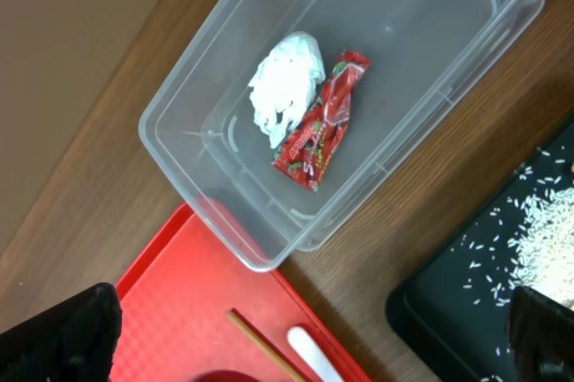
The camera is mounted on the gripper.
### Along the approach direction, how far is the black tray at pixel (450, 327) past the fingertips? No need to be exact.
Around 19 cm forward.

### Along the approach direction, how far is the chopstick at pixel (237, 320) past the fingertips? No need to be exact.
Around 25 cm forward.

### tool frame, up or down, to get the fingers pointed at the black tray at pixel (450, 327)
Move down.

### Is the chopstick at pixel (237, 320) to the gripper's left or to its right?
left

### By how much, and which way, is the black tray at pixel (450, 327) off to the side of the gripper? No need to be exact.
12 cm to the right, approximately.

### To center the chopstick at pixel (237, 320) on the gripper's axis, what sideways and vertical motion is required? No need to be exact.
Move 8 cm to the left and 27 cm down.

